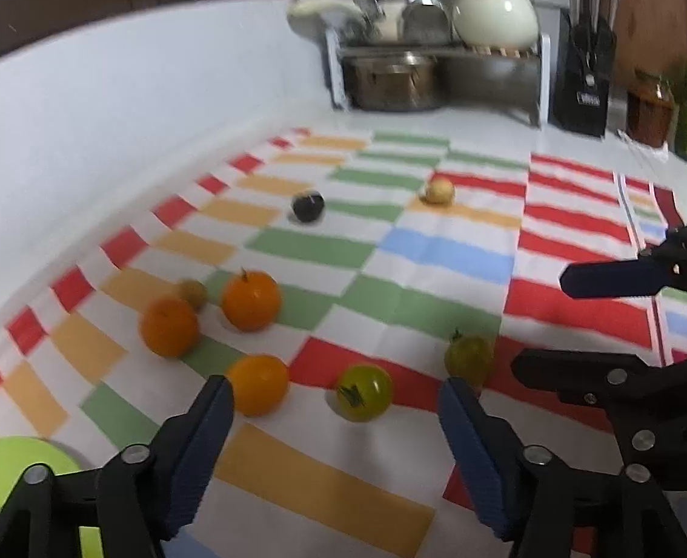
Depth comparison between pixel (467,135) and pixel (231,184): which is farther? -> Pixel (467,135).
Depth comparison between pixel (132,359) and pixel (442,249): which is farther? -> Pixel (442,249).
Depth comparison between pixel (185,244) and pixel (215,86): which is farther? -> Pixel (215,86).
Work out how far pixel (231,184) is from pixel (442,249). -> 28.3 centimetres.
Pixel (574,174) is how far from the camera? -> 38.9 centimetres.
